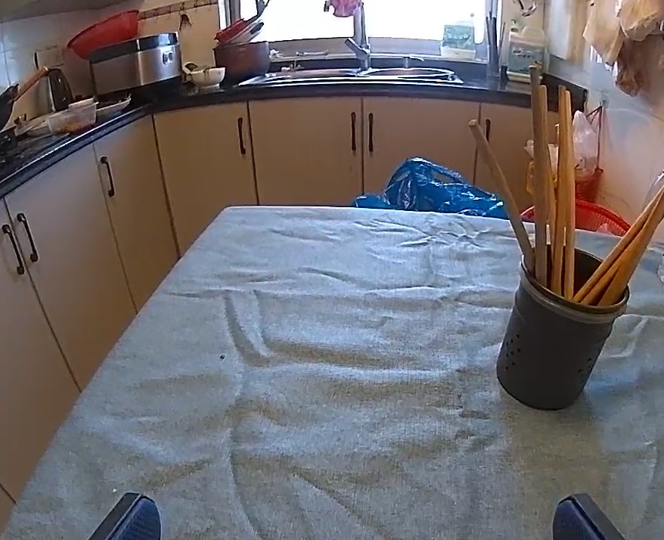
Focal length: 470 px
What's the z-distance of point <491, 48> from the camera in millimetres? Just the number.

1672

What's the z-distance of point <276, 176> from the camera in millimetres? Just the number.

1557

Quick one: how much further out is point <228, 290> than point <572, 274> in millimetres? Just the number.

151

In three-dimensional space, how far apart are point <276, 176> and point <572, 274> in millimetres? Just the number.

1338

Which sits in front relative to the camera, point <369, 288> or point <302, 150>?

point <369, 288>

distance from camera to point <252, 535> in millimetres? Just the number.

232

